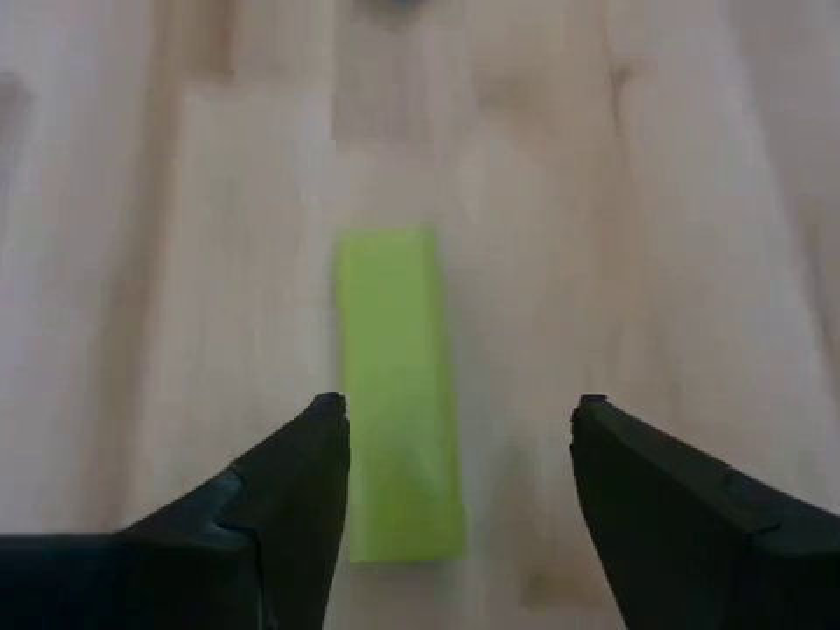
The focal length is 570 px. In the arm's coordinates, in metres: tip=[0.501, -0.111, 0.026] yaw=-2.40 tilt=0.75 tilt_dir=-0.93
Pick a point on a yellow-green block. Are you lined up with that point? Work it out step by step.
Yellow-green block: at (401, 394)
Where the gripper would land if it went straight down: (450, 435)
Offset right in the image: about -0.010 m
Offset up in the image: about 0.009 m
Image right, in the arm's axes = (cos(yaw), sin(yaw)) = (cos(-2.40), sin(-2.40)) = (-0.737, -0.675)
Image up, in the arm's axes = (-sin(yaw), cos(yaw)) = (0.675, -0.737)
Move = offset right * image right + offset up * image up = -0.010 * (-0.737, -0.675) + 0.009 * (0.675, -0.737) = (0.013, 0.000) m
Goal = tip + move = (0.501, -0.111) + (0.013, 0.000) = (0.514, -0.111) m
Distance to move = sqrt(0.013^2 + 0.000^2) = 0.013 m
Lined up (within 0.02 m)? 0.013 < 0.02, so yes
